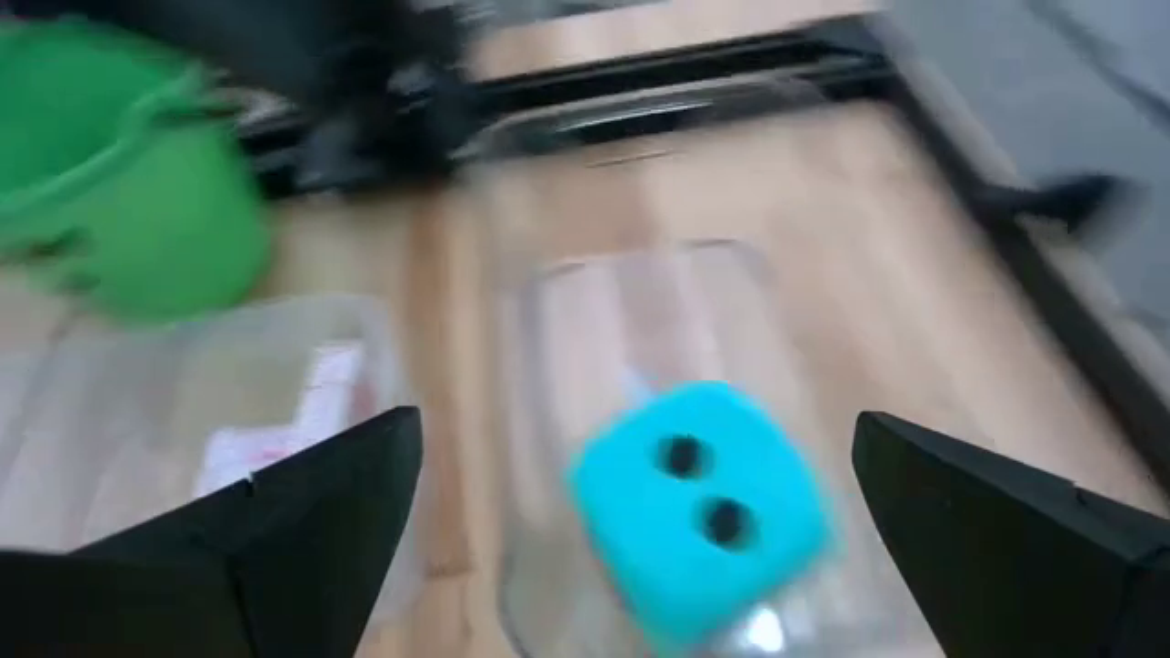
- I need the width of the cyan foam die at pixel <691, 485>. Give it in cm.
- 8.0 cm
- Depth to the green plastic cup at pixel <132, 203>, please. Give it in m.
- 0.289 m
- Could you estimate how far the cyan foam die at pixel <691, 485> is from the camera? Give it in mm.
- 212 mm
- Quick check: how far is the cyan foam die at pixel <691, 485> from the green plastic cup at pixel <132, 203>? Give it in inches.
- 11.6 in
